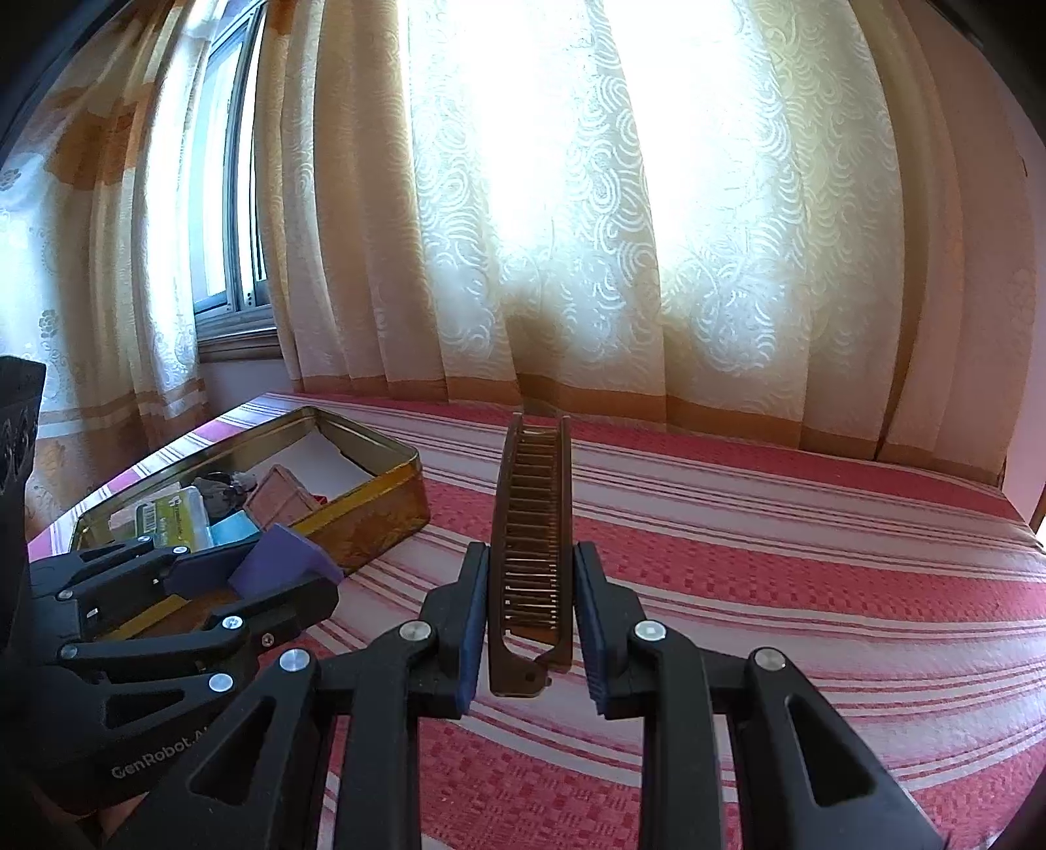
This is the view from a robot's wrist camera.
What would the coordinates of the brown folding comb be in the camera's reference frame (x right, y down, z forward), in cm? Answer: (0.1, 2.5, 12.0)
